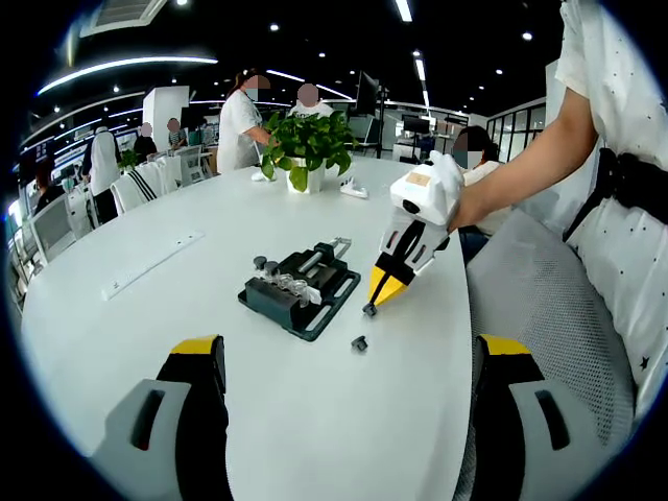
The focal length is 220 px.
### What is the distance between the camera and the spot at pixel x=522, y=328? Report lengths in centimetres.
21.5cm.

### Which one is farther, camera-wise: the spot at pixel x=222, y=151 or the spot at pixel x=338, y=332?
The spot at pixel x=222, y=151.

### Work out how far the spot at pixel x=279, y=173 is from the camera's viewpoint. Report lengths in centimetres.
105.3cm.

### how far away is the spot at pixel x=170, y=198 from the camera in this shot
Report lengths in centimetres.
70.7cm.

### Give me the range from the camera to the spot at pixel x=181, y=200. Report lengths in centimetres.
68.3cm.

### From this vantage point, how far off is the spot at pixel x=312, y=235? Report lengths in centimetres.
49.1cm.

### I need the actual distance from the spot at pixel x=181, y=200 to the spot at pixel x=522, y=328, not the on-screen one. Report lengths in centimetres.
105.4cm.

